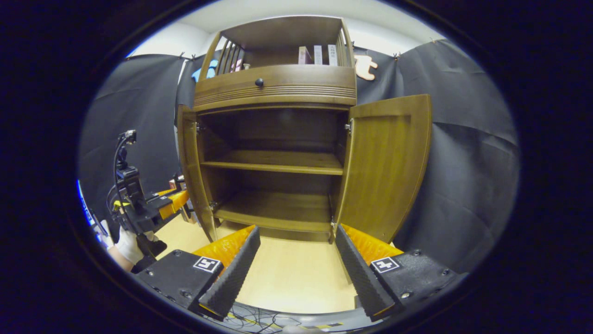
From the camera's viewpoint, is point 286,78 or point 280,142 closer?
point 286,78

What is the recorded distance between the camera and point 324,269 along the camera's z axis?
0.419 m

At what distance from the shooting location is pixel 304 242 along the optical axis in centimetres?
56.7

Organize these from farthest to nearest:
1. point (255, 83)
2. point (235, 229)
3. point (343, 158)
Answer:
point (235, 229) → point (343, 158) → point (255, 83)

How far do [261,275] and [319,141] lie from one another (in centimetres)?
72.0

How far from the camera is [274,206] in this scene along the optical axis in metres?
0.686

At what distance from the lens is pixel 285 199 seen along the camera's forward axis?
74.8 centimetres

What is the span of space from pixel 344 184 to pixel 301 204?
32.5cm

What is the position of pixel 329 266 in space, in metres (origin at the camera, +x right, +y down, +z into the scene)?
(0.119, 0.408, 0.435)

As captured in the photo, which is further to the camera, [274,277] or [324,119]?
[324,119]

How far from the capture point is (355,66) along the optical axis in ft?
1.069

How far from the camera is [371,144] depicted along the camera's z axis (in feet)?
0.949

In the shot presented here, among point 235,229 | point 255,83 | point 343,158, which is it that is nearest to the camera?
point 255,83

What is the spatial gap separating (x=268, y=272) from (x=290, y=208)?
35.0 cm

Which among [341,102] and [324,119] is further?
[324,119]

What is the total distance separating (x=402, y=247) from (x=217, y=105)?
1.408 m

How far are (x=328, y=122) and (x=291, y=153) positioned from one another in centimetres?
26.8

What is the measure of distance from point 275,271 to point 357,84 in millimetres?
1249

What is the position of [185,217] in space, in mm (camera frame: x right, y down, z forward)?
(-634, 300, 615)

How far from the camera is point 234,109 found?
1.302 feet

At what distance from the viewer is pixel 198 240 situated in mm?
509

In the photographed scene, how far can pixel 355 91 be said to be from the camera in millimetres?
353

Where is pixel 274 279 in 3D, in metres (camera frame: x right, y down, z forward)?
(-0.081, 0.423, 0.369)
